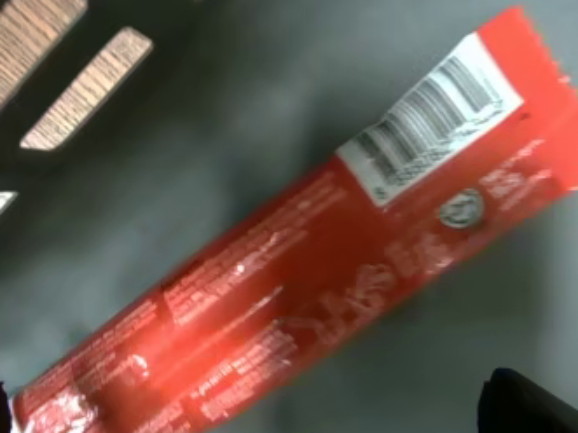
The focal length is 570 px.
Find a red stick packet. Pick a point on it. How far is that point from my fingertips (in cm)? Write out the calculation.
Where the fingertips would meet: pixel (241, 399), depth ≈ 9.5 cm
Red stick packet: pixel (486, 144), depth ≈ 10.4 cm
Forward = object depth - fingertip depth = 10.4 - 9.5 = 0.9 cm
Right of the fingertips ≈ 4.5 cm
Down from the fingertips ≈ -4.4 cm
Straight-line distance = sqrt(forward^2 + right^2 + down^2) = sqrt(0.9^2 + 4.5^2 + (-4.4)^2) = 6.4 cm
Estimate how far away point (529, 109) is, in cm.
10.4
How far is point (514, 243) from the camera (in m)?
0.110
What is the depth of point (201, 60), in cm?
10.5
